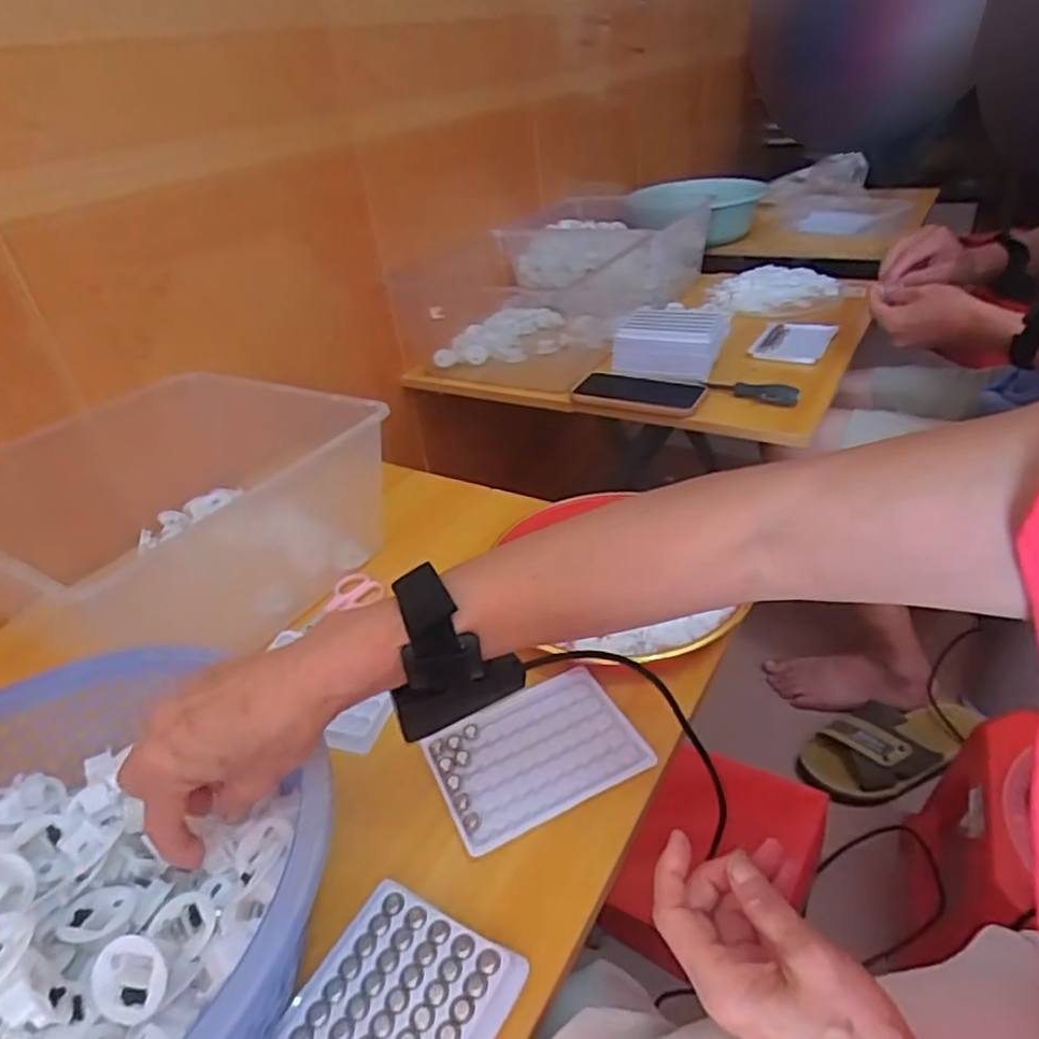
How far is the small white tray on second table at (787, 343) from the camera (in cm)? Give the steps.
Edges: (748, 351), (837, 326)
Real size ≈ 13.5 cm
Size in pixels = √((837 − 748)² + (351 − 326)²) = 92 px
Focal length ≈ 680 px
Distance from the camera = focal length × real size / size in pixels = 680 × 13.5 / 92 = 99.8 cm
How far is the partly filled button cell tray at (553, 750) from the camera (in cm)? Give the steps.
Edges: (445, 803), (622, 712)
Real size ≈ 13.2 cm
Size in pixels = √((622 − 445)² + (803 − 712)²) = 199 px
Distance from the camera = focal length × real size / size in pixels = 680 × 13.2 / 199 = 45.1 cm
